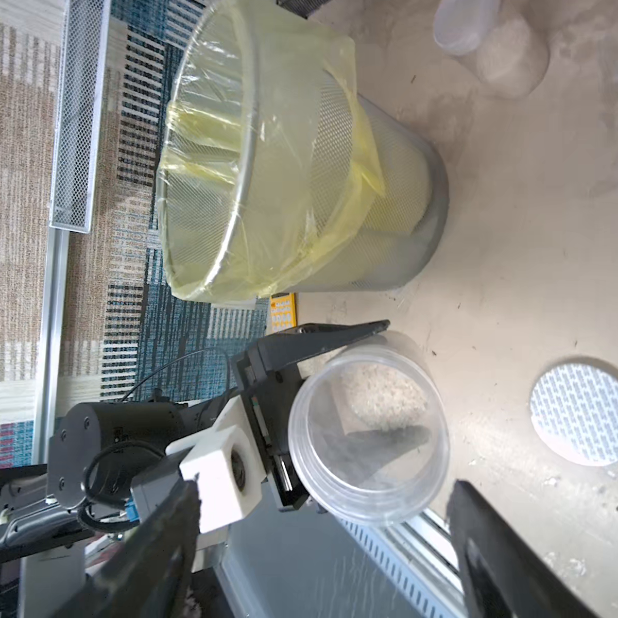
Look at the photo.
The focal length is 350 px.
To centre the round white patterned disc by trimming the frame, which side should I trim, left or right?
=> Left
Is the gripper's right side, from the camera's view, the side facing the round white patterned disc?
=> Yes
